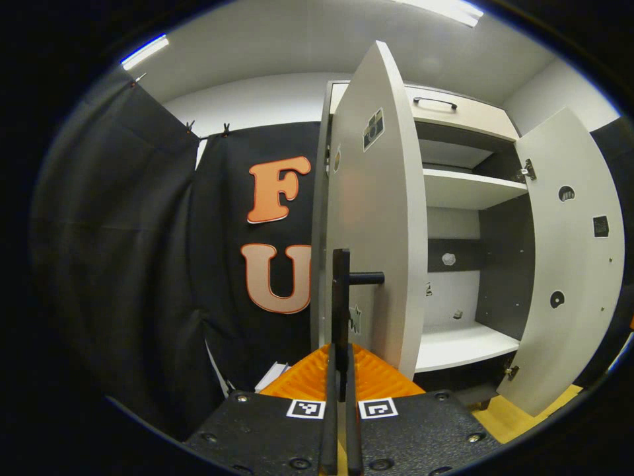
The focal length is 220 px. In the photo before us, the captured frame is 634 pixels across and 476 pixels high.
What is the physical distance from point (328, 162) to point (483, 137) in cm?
42.8

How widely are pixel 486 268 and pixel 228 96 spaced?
221.6 cm

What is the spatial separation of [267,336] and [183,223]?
2.120ft

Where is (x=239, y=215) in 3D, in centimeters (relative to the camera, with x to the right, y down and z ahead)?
(-32.9, -10.9, 84.7)

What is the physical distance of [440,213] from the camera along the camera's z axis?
0.603 metres

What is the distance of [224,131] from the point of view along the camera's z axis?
914mm

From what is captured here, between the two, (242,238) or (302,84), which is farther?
(302,84)

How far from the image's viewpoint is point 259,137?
887 millimetres

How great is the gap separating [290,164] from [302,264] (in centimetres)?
46.6

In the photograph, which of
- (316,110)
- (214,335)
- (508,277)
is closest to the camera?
(508,277)

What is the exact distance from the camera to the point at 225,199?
0.865 meters

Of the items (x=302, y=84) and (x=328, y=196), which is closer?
(x=328, y=196)

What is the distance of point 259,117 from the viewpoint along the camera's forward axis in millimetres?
1216

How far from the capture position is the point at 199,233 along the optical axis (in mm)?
804

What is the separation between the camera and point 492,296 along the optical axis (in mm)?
475

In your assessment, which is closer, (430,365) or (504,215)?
(430,365)

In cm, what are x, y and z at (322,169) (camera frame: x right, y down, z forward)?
(0.8, -14.2, 36.9)

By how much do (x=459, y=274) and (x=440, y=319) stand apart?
0.639 feet

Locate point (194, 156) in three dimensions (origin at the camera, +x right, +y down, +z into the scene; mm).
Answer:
(-604, -443, 829)

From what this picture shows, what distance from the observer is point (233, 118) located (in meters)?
1.263

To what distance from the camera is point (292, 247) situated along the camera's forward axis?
79.5cm

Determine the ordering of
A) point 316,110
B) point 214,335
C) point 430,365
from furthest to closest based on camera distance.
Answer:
point 316,110 > point 214,335 > point 430,365

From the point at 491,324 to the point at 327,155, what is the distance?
72.9 centimetres
